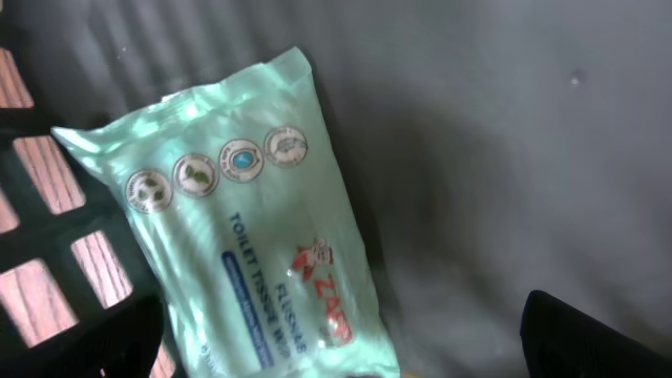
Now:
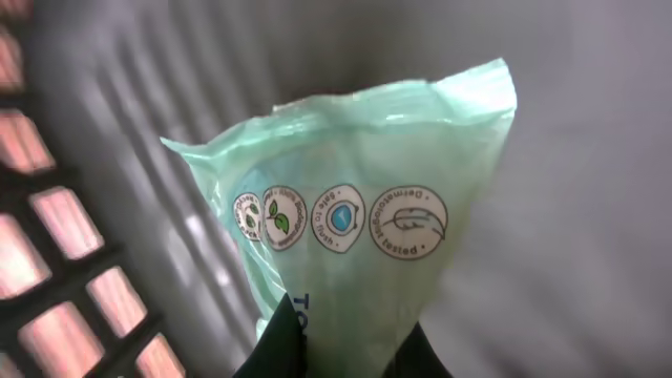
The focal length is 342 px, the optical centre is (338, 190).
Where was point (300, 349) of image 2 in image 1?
on the gripper
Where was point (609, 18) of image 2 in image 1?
out of view
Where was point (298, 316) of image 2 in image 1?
on the gripper
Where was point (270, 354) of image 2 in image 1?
on the gripper
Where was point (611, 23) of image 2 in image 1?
out of view
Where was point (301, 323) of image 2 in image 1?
on the gripper
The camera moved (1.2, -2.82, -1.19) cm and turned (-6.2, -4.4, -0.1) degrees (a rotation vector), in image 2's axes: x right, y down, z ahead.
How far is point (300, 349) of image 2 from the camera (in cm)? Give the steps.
Same point in image 1: it moves with the camera, so can't triangulate
Depth ≈ 6.4 cm
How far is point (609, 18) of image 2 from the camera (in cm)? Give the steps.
Same point in image 1: out of view, so can't triangulate
Depth ≈ 11.7 cm
